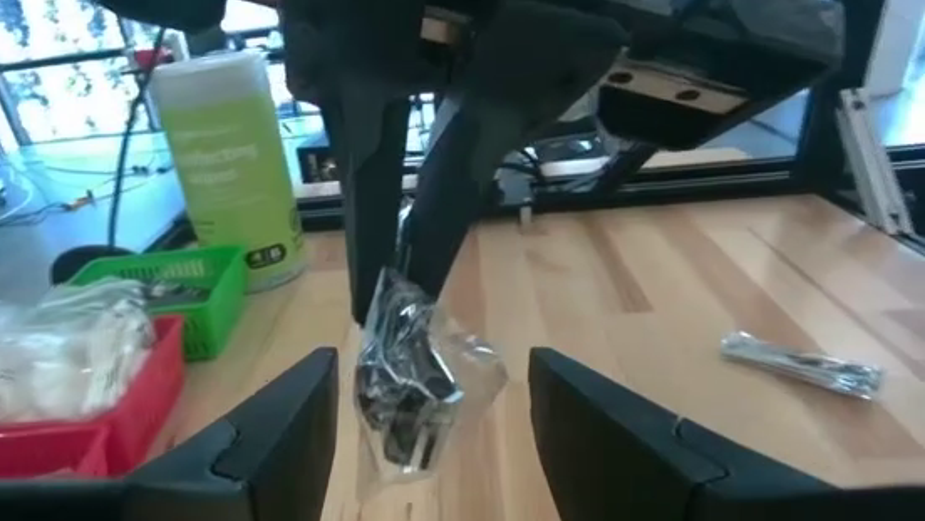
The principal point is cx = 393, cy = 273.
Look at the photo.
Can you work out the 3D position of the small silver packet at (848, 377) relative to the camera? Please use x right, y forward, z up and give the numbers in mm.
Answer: (275, 323, -63)
